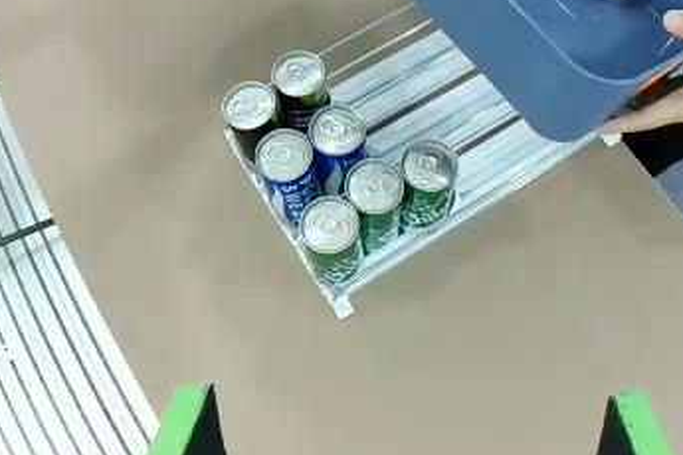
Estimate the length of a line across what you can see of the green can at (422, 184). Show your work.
Actual span ≈ 4.3 cm
Opposite edges: (404, 184), (454, 184)
Span in pixels = 454 − 404 = 50 px
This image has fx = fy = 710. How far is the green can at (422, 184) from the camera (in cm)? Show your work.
Depth = focal length × actual span ÷ span in pixels = 710 × 4.3 ÷ 50 = 61.1 cm
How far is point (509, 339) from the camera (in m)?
0.714
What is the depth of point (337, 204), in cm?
61.5
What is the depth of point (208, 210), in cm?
76.1
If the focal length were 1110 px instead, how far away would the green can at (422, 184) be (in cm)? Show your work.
Depth = focal length × actual span ÷ span in pixels = 1110 × 4.3 ÷ 50 = 95.5 cm
